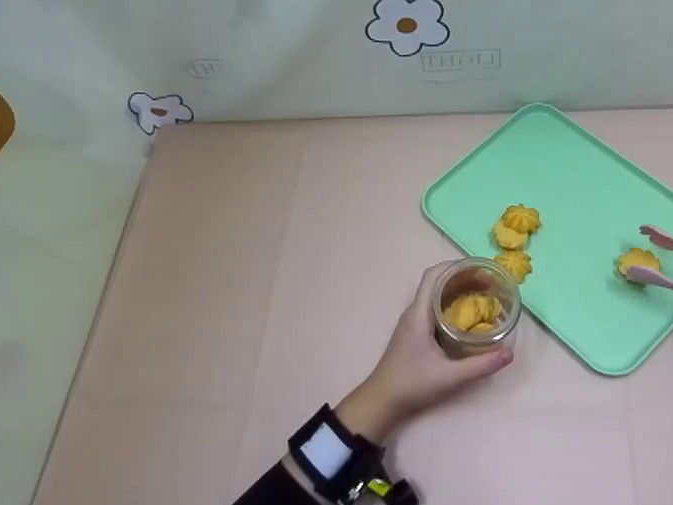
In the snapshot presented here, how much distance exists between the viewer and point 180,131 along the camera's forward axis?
78.0cm

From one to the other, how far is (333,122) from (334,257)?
0.211 meters

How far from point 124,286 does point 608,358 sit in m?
0.558

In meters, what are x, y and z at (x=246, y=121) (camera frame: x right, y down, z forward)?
(-0.121, -0.182, 0.755)

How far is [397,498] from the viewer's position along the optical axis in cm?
47.1

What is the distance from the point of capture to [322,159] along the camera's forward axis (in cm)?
69.9

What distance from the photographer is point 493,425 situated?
502mm

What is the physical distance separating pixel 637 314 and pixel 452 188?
0.250m

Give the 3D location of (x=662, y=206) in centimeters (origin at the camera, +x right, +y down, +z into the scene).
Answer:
(37.0, -5.2, 54.2)

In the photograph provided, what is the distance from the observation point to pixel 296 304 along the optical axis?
2.052 ft

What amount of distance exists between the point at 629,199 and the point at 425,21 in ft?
0.998

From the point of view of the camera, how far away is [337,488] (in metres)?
0.471

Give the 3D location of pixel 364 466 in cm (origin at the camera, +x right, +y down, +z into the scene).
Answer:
(2.6, 19.0, 47.0)

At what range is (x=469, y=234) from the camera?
59.0 cm

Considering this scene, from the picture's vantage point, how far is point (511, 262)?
55.2cm

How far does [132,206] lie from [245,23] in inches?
11.49

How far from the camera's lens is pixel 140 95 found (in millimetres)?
729
